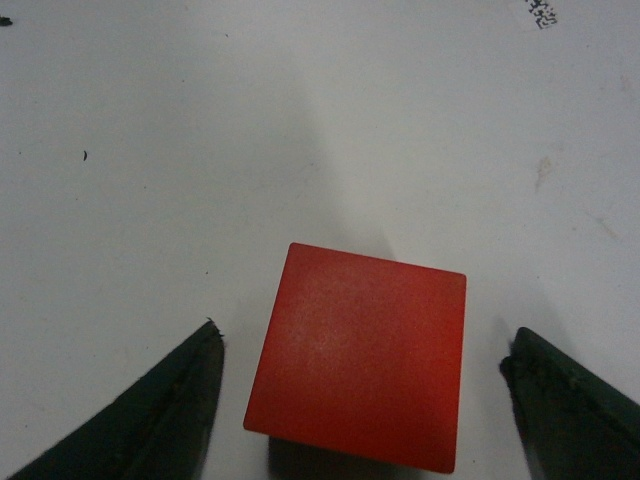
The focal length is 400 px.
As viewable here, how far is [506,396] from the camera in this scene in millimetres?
101

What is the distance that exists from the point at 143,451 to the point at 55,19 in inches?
7.33

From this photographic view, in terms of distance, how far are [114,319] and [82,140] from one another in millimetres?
70

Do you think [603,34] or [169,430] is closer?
[169,430]

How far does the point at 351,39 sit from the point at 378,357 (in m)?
0.133

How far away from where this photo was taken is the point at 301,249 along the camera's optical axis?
89 mm

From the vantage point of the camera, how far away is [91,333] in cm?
11.2

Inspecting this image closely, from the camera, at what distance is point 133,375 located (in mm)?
107

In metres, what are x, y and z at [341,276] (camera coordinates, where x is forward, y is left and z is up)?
(0.086, -0.003, -0.006)

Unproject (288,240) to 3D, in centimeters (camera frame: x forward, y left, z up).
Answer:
(12.3, 1.3, 0.3)

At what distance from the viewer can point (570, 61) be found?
0.503 feet

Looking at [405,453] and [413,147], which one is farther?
[413,147]

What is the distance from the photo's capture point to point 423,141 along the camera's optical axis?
5.44 inches

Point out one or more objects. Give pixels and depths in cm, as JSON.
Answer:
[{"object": "magnetic block", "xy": [361, 355], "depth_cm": 7.9}, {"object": "white table", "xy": [200, 151], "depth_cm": 13.8}]

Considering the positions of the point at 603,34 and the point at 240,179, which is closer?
the point at 240,179

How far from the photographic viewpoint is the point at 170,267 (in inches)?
4.71

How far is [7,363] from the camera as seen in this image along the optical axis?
107mm
